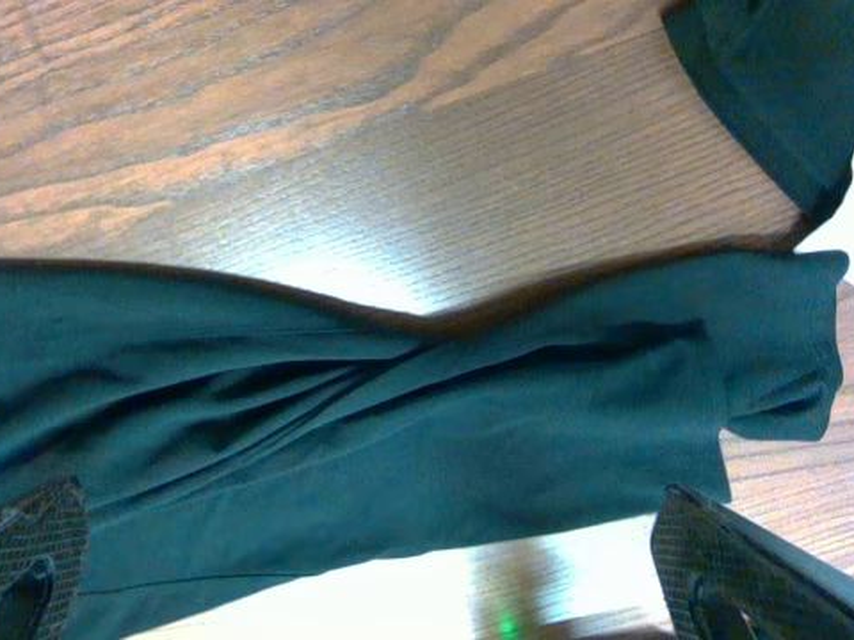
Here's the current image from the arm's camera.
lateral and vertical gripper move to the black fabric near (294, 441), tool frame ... left 5 cm, down 13 cm
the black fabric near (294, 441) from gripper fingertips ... 25 cm
